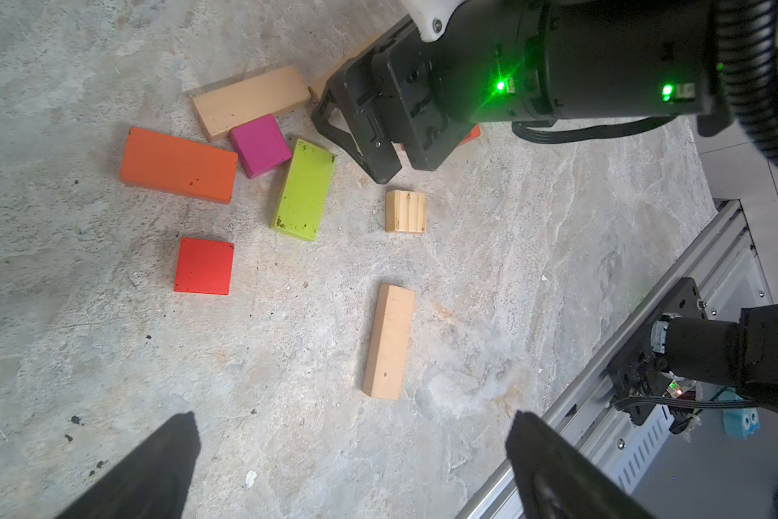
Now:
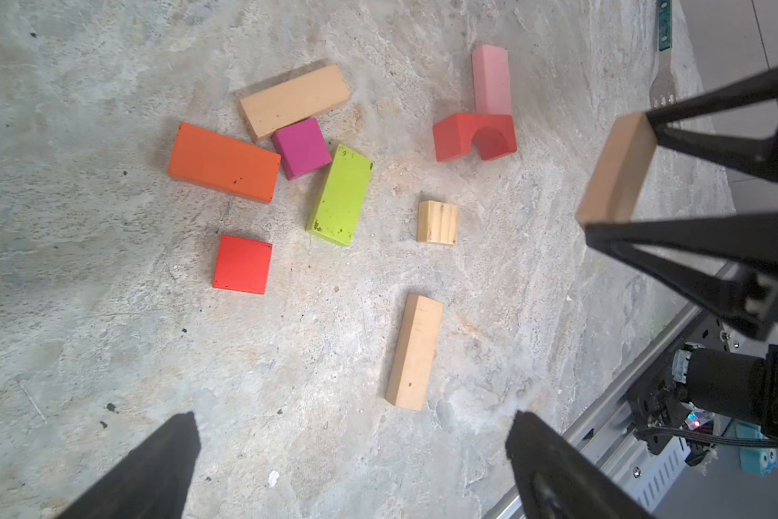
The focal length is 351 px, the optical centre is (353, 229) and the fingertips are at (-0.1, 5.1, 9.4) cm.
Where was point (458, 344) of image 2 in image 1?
[433, 331]
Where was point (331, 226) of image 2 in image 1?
[295, 222]
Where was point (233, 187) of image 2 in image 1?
[190, 189]
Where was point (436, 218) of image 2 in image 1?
[403, 207]
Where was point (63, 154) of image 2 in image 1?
[9, 166]
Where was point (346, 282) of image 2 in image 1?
[315, 277]
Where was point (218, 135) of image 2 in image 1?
[172, 137]
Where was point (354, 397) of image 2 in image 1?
[330, 391]
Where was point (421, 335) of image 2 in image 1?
[394, 324]
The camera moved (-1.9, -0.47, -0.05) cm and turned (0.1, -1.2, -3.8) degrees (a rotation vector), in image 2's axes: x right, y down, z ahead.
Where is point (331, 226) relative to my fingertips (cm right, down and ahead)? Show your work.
In image 1: (295, 222)
Lens distortion: small
Corrected for the turn = (295, 222) rotated by (-0.1, 1.2, 3.8) degrees = (303, 219)
Disparity in x = 303 - 331 = -28 px
Pixels from centre = 303 - 353 = -50 px
Depth = (focal length · move right - pixels from centre · move ahead) / disparity = (351 · (-1.9) - (-50) · (-0.05)) / (-28) = (-666.9 - 2.5) / (-28) = -669.4 / (-28) = 23.9 cm
Right of the camera = (x - centre x) · depth / focal length = (331 - 353) · 23.9 / 351 = -1.5 cm
Down from the camera = (y - centre y) · depth / focal length = (226 - 229) · 23.9 / 351 = -0.2 cm
From the fingertips = (right, down, depth) - fingertips = (-1.5, -0.2, 23.9) - (-0.1, 5.1, 9.4) = (-1.4, -5.3, 14.5) cm
Is that point where the fingertips would close? no
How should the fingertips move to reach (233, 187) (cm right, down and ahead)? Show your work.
In image 1: (190, 189)
Lens distortion: small
Corrected for the turn = (190, 189) rotated by (-0.1, 1.2, 3.8) degrees = (202, 180)
Disparity in x = 202 - 233 = -31 px
Pixels from centre = 202 - 353 = -151 px
Depth = (focal length · move right - pixels from centre · move ahead) / disparity = (351 · (-1.9) - (-151) · (-0.05)) / (-31) = (-666.9 - 7.55) / (-31) = -674.45 / (-31) = 21.8 cm
Right of the camera ≈ -7.4 cm
Down from the camera ≈ -2.4 cm
From the fingertips = (right, down, depth) - fingertips = (-7.4, -2.4, 21.8) - (-0.1, 5.1, 9.4) = (-7.3, -7.5, 12.4) cm
Is that point where the fingertips would close? no
